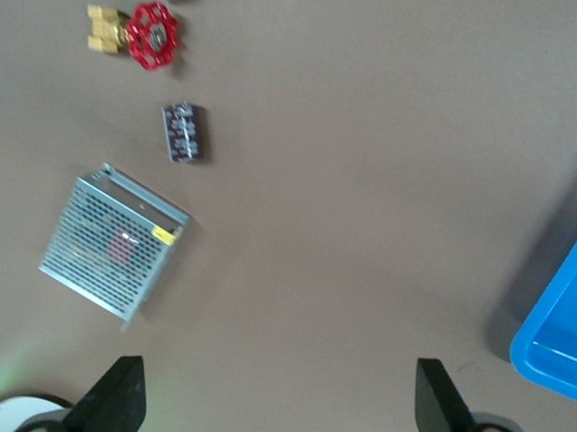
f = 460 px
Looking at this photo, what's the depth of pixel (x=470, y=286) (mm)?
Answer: Around 424 millimetres.
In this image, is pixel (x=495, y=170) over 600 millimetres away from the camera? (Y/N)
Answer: N.
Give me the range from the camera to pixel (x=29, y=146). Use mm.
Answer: Around 452 millimetres.
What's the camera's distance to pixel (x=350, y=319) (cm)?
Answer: Around 45.6 centimetres.
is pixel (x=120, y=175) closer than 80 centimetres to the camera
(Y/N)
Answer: Y.
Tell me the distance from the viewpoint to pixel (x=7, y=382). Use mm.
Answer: Around 559 millimetres.
